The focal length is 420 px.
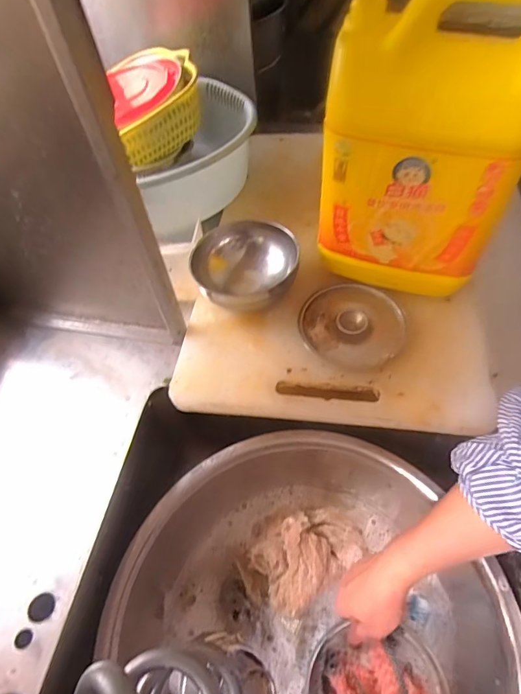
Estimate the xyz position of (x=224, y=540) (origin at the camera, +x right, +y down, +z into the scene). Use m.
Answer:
(-0.045, 0.246, 0.541)

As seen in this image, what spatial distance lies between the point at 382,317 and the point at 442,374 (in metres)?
0.09

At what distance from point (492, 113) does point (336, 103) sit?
5.04 inches

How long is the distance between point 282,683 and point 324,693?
5.2 centimetres

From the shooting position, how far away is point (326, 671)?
43.1 cm

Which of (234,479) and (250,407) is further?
(234,479)

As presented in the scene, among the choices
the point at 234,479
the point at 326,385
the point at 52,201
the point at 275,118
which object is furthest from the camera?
the point at 275,118

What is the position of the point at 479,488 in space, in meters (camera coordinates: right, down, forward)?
(0.174, 0.112, 0.326)

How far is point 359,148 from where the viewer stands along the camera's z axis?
0.37 metres

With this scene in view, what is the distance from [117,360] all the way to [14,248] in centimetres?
16.5

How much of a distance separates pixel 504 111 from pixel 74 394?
50.5cm

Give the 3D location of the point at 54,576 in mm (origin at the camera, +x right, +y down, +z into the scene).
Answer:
(-186, 207, 391)

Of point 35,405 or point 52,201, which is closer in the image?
point 52,201

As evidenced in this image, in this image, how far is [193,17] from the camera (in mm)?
671

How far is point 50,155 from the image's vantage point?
0.34 meters

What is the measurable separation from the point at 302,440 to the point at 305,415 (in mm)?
76

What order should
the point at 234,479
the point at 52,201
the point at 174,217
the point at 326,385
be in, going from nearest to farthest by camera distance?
the point at 52,201 < the point at 326,385 < the point at 174,217 < the point at 234,479

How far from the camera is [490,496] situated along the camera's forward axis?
0.32m

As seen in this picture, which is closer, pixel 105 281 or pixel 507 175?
pixel 507 175

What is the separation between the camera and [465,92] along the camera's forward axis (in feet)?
1.02

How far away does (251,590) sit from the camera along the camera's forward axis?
1.664 ft

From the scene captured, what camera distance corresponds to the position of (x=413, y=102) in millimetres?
330

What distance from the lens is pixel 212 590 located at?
51.4 centimetres
